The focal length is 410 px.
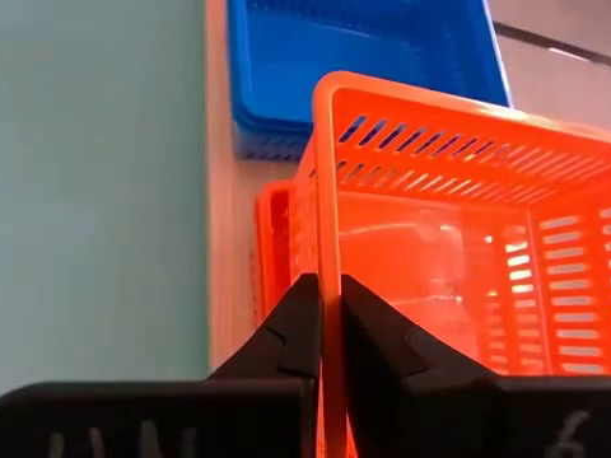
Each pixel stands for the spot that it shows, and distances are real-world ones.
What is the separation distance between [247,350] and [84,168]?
0.695 ft

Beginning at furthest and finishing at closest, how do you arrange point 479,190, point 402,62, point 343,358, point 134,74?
point 402,62 → point 134,74 → point 479,190 → point 343,358

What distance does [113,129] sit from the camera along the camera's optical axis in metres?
0.246

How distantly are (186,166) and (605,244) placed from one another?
0.221 m

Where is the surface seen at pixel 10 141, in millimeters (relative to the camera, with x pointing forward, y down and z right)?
(222, -48, -162)

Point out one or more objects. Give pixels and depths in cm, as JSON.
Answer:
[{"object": "mat", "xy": [56, 204], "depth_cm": 22.4}]

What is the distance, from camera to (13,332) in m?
0.202

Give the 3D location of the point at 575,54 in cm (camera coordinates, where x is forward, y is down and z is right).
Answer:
(166.7, -70.0, 108.1)

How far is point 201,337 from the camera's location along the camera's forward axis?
236 mm

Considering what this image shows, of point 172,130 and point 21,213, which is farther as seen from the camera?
point 172,130

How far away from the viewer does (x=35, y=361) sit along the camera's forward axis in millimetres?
202

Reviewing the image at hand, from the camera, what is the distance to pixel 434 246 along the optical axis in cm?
17.8

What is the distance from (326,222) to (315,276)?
0.014m

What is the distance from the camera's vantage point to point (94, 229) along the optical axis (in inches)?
8.99

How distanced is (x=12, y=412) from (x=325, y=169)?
8.2cm

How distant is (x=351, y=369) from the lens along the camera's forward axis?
0.084 m

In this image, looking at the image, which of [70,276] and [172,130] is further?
[172,130]

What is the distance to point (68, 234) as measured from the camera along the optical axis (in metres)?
0.222
